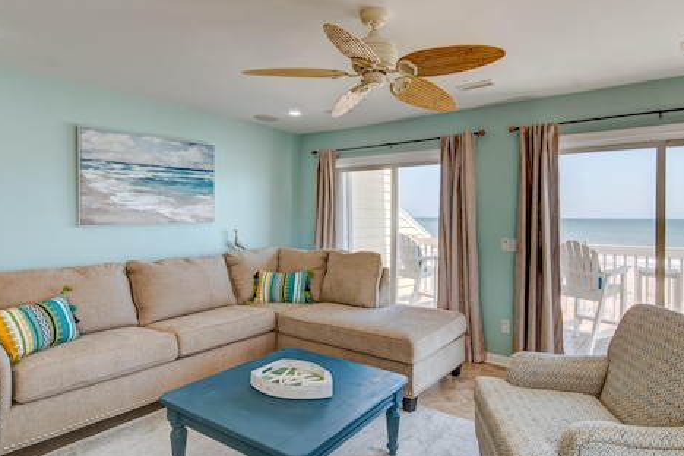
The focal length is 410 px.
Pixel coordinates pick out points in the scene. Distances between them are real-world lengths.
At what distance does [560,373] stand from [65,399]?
2754mm

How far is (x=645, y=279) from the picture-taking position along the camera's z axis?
3.20 metres

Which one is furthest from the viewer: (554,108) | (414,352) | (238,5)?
(554,108)

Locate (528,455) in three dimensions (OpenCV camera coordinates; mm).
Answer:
(690, 834, 1502)

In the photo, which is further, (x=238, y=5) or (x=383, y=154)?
(x=383, y=154)

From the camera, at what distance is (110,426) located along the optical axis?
2.79 meters

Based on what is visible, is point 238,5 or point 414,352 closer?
point 238,5

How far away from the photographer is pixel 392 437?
7.80ft

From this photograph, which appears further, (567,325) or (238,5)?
(567,325)

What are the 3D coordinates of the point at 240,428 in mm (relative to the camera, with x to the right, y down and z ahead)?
(-433, 867, 1844)

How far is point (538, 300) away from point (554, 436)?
6.70ft

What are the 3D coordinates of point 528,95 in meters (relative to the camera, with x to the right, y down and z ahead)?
(1.62, -1.15, 3.44)

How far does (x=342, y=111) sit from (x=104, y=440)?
2443mm

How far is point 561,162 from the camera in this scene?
352cm

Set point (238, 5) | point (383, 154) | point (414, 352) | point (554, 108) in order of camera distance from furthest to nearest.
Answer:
point (383, 154) → point (554, 108) → point (414, 352) → point (238, 5)

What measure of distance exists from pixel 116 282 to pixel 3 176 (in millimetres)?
1081

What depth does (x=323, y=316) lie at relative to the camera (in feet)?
11.4

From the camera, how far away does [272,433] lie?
180 cm

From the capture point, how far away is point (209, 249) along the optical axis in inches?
176

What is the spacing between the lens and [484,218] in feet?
12.8

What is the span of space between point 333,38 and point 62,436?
110 inches

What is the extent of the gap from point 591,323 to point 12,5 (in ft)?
14.9

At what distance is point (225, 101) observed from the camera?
3.89 meters
